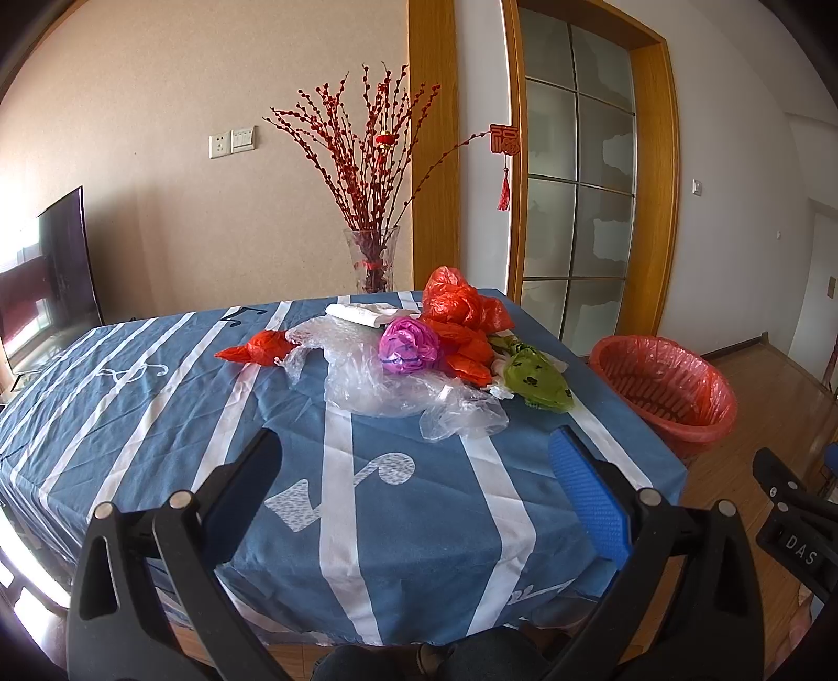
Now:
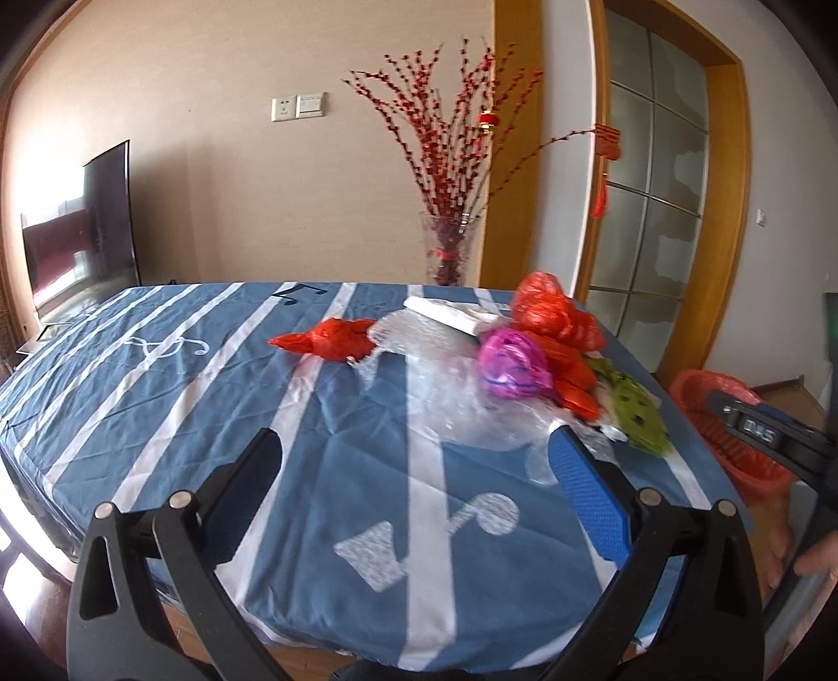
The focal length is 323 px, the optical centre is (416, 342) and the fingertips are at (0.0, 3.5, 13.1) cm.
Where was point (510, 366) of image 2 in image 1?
[398, 346]
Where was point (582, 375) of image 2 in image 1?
[479, 349]
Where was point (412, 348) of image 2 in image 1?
[324, 344]
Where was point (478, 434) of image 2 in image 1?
[376, 405]
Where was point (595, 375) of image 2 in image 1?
[495, 349]
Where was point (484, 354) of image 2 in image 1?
[382, 341]
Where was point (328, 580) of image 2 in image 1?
[260, 527]
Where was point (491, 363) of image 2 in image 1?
[385, 347]
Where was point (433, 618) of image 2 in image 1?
[341, 552]
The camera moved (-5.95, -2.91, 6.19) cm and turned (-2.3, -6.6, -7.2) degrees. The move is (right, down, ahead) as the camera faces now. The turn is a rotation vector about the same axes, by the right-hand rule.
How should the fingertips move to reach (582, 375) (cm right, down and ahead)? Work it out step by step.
In image 1: (479, 349)
Lens distortion: too large to triangulate
Depth by eye ≈ 30.7 cm
Right of the camera ≈ 17.5 cm
Down from the camera ≈ 3.5 cm
From the fingertips = (right, down, depth) - fingertips = (17.5, 3.5, 30.7) - (0.0, 3.5, 13.1) = (17.5, 0.0, 17.6) cm
If I closed now, would that point be between the fingertips? no
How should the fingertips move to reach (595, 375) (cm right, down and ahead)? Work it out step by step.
In image 1: (495, 349)
Lens distortion: too large to triangulate
Depth by eye ≈ 31.4 cm
Right of the camera ≈ 19.6 cm
Down from the camera ≈ 3.6 cm
From the fingertips = (right, down, depth) - fingertips = (19.6, 3.6, 31.4) - (0.0, 3.5, 13.1) = (19.6, 0.1, 18.3) cm
If I closed now, would that point be between the fingertips? no
